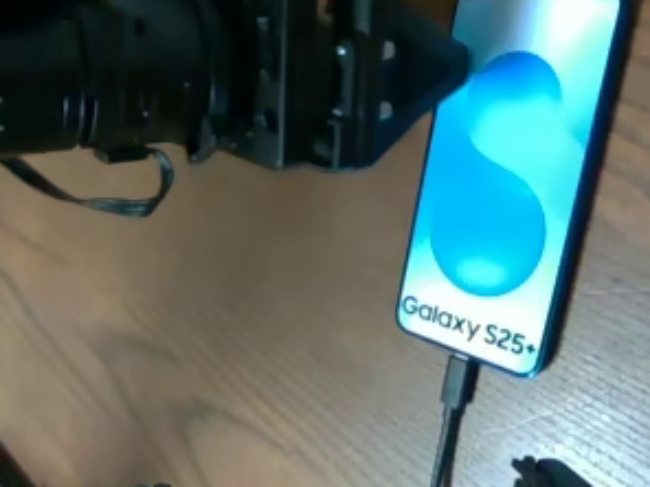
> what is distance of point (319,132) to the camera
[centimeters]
approx. 25.2 cm
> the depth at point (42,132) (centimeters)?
approx. 21.4 cm
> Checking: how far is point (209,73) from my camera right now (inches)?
approx. 9.5 in
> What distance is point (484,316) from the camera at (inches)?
approx. 12.1 in
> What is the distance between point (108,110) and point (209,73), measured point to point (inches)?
approx. 1.5 in
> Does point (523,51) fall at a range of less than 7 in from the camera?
no
